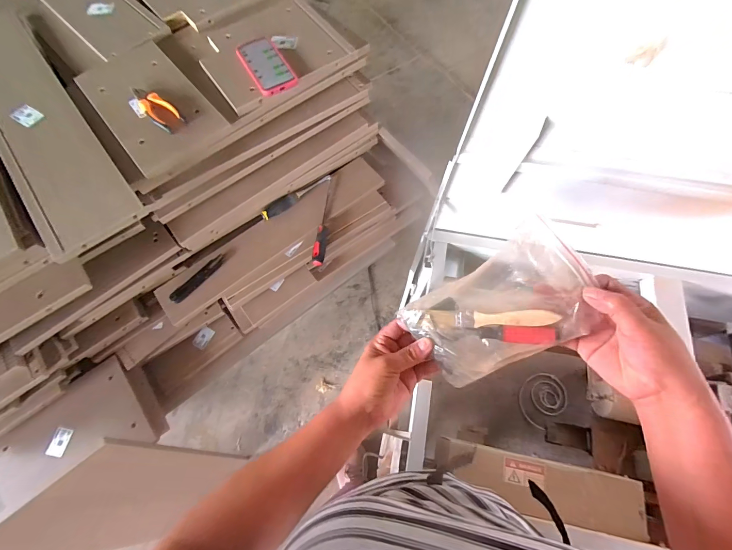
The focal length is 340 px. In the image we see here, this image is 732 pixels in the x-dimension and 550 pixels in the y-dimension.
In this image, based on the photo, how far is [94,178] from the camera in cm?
63.4

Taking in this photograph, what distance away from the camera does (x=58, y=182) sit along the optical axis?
2.068 ft

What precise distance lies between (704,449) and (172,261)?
3.188 ft

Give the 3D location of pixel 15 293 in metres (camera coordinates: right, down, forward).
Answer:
(-0.709, 0.037, 0.673)

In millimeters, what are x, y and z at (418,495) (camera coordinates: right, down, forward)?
(51, 216, 333)

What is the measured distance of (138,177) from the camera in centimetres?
63.7

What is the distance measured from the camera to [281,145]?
0.830m

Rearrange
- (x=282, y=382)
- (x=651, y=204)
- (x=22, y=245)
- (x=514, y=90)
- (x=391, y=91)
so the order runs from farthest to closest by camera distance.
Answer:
1. (x=391, y=91)
2. (x=282, y=382)
3. (x=651, y=204)
4. (x=22, y=245)
5. (x=514, y=90)

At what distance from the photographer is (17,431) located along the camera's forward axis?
81.4 centimetres

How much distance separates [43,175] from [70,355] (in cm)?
42.9

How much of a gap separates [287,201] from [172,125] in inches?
12.12

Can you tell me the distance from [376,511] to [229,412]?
4.013 ft

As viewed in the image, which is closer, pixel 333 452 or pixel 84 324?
pixel 333 452

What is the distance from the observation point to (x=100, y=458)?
69.0 centimetres

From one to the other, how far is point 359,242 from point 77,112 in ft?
2.265

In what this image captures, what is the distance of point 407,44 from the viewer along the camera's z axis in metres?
2.185

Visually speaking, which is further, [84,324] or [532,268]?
[84,324]

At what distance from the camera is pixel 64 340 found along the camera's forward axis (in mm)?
760

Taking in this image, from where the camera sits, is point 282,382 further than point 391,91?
No

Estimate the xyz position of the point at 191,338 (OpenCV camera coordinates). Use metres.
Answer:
(-0.490, 0.179, 0.943)

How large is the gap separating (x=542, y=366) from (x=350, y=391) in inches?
47.65

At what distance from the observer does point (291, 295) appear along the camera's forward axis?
923mm

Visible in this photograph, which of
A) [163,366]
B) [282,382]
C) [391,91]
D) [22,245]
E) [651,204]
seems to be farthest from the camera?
[391,91]
